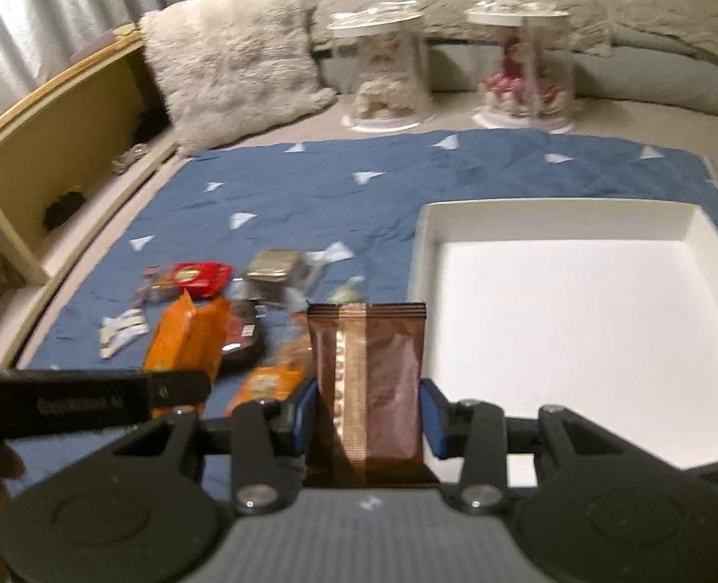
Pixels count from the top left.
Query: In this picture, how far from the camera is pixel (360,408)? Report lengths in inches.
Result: ~4.7 in
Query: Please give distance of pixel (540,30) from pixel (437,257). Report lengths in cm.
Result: ~44.0 cm
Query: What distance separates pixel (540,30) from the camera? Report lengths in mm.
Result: ~447 mm
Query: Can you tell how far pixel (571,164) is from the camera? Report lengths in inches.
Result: ~17.6 in
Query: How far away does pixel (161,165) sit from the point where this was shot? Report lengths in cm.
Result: ~73.8 cm
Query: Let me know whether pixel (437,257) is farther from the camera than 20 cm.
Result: yes
